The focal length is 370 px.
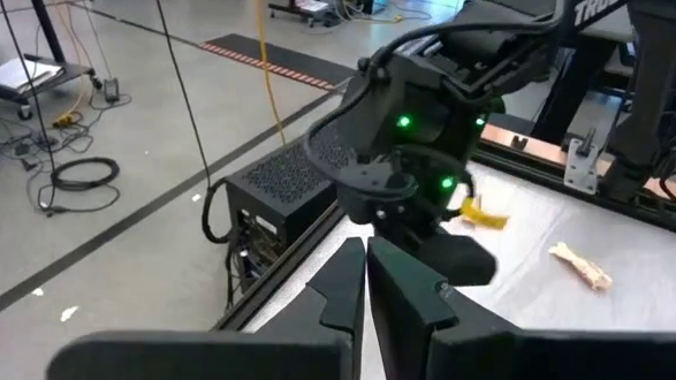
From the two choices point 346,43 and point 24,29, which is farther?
point 346,43

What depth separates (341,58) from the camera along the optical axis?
356.8 centimetres

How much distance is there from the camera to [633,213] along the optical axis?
0.618 m

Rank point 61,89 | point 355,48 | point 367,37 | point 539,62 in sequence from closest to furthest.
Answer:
point 539,62
point 61,89
point 355,48
point 367,37

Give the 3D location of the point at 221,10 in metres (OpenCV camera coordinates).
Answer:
(-1.418, -2.180, 4.529)

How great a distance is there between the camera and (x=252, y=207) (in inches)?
40.87

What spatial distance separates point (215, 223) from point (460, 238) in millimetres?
1396

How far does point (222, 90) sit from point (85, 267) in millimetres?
1741

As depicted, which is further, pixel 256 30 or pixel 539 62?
pixel 256 30

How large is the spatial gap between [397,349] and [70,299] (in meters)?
1.626

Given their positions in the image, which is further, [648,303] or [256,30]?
[256,30]

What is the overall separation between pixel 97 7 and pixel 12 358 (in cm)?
438.7

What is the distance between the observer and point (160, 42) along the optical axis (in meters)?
3.467

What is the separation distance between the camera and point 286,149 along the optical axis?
1204 mm

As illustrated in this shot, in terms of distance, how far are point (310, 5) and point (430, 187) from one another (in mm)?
4732

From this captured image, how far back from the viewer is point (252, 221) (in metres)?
1.079

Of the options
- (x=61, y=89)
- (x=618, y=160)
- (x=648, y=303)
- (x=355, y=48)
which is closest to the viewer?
(x=648, y=303)

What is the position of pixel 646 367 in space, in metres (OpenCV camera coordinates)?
(0.029, 0.017, 0.035)

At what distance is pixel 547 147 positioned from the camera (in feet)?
2.533

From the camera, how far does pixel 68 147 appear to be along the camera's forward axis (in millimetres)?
2052

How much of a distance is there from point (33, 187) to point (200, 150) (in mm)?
802

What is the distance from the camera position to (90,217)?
1.656 metres

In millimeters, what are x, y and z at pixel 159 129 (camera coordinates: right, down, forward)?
(-1106, -374, 2288)
